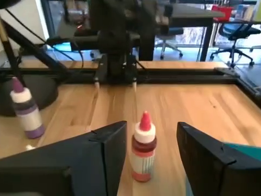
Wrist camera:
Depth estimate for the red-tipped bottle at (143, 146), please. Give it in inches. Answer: 8.8 in
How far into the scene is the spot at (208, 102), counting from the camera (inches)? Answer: 17.5 in
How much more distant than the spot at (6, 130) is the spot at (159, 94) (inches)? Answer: 4.6 in
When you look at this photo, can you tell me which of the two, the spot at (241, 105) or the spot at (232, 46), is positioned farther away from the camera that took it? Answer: The spot at (232, 46)
